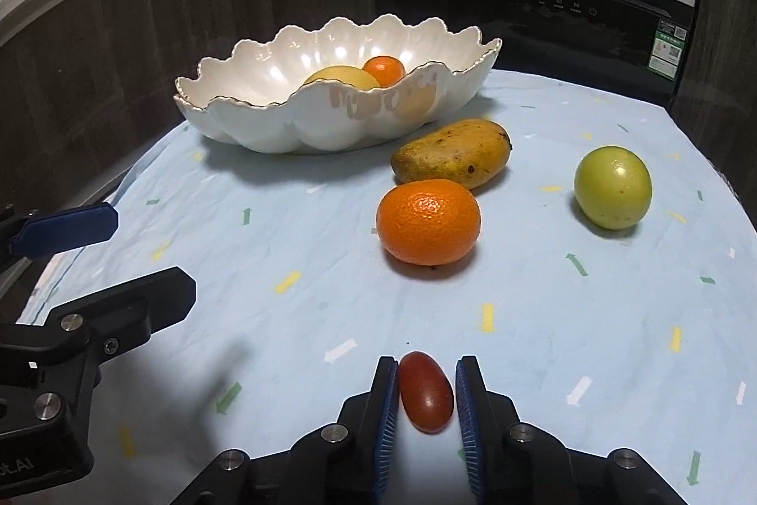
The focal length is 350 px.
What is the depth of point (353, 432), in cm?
7.9
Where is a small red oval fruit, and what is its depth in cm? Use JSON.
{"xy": [426, 390], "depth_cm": 11.1}
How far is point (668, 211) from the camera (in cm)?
19.9
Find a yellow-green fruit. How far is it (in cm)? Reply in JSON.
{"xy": [613, 184], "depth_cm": 16.0}
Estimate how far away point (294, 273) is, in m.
0.161
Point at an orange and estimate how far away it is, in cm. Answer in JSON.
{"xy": [428, 222], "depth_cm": 14.1}
